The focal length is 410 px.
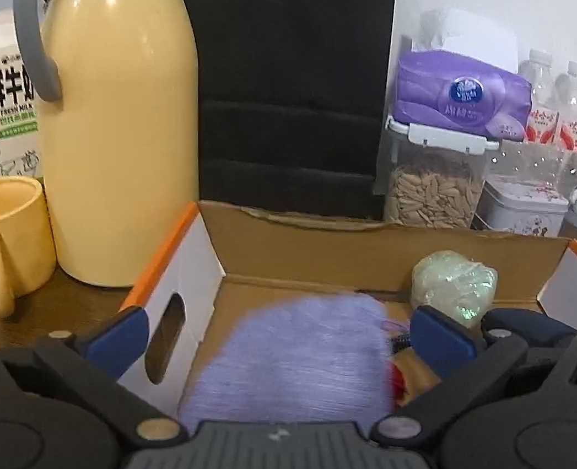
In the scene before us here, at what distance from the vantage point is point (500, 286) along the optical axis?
0.332m

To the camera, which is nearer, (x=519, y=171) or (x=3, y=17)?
(x=3, y=17)

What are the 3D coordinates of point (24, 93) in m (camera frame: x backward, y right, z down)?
(-0.342, -0.271, -0.141)

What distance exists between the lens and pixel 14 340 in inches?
9.94

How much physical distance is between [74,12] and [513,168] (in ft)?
1.681

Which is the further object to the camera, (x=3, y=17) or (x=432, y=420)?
(x=3, y=17)

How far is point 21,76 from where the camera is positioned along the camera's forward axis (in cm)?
33.2

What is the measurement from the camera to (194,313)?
0.274 meters

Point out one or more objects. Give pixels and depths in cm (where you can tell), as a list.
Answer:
- cardboard box (184,281): 26.9 cm
- purple pouch (295,369)

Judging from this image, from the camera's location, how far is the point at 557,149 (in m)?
0.458

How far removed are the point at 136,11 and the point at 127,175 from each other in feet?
0.394

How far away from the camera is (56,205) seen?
0.970 feet

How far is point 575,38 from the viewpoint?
1.399ft

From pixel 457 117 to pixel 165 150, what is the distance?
10.62 inches

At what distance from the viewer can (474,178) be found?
1.281 ft

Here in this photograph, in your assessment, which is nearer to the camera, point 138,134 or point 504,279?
point 138,134

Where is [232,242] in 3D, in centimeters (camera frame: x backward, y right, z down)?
(-32.7, -4.4, 0.6)

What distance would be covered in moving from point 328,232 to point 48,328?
23.1 centimetres
